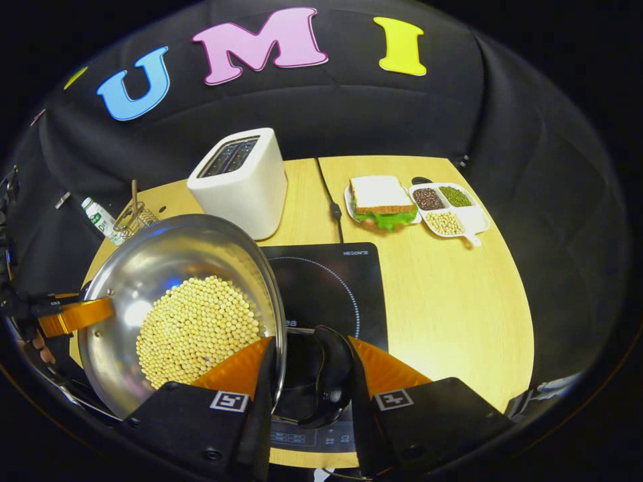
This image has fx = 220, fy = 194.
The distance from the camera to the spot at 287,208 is forty-six centimetres.
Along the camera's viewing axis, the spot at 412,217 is thirty-four centimetres out.
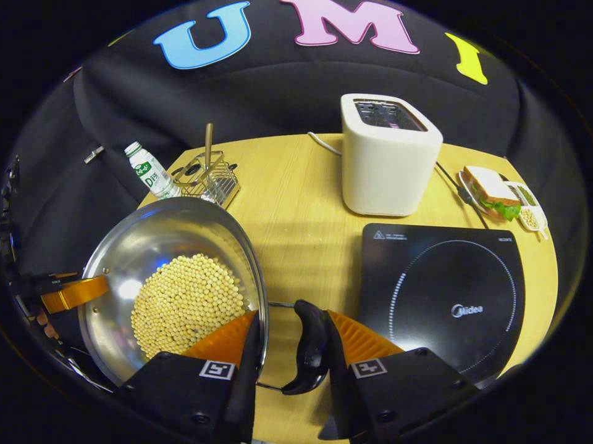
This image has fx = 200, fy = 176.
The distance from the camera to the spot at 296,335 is twenty-one centimetres.
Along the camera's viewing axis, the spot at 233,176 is thirty-nine centimetres out.
